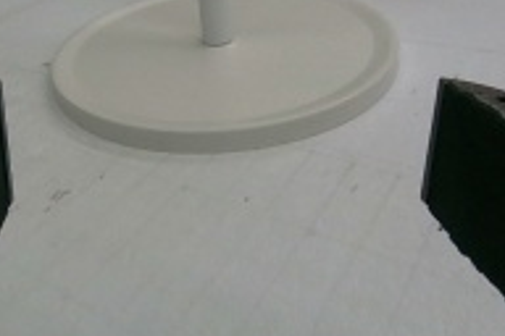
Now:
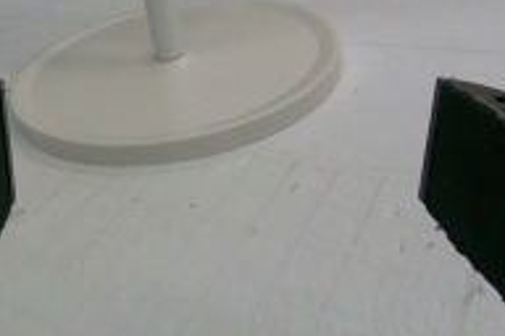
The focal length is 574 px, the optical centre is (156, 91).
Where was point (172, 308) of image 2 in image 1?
[229, 306]
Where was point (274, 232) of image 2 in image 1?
[335, 234]
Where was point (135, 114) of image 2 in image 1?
[184, 99]
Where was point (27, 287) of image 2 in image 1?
[75, 272]
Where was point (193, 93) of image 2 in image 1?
[244, 81]
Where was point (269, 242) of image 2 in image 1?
[330, 245]
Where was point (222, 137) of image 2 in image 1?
[276, 130]
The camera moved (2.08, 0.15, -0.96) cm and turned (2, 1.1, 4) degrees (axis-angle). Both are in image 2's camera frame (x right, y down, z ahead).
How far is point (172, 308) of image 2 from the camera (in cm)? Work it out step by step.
Same point in image 1: (229, 306)
Lens distortion: small
Without the rotation = (229, 306) rotated by (-2, -1.1, -4) degrees = (234, 323)
Shift in x = 234 - 172 = 62 px
Pixels from centre = 234 - 156 = 78 px
Depth = (focal length * move right - pixels from centre * move ahead) / shift = (574 * 2.08 - 78 * (-0.96)) / 62 = (1193.92 - (-74.88)) / 62 = 1268.8 / 62 = 20.5 cm
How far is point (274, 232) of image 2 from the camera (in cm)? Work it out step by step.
Same point in image 1: (335, 234)
Lens distortion: small
Without the rotation = (335, 234) rotated by (-2, -1.1, -4) degrees = (335, 242)
Shift in x = 335 - 274 = 61 px
Pixels from centre = 335 - 156 = 179 px
Depth = (focal length * move right - pixels from centre * move ahead) / shift = (574 * 2.08 - 179 * (-0.96)) / 61 = (1193.92 - (-171.84)) / 61 = 1365.76 / 61 = 22.4 cm
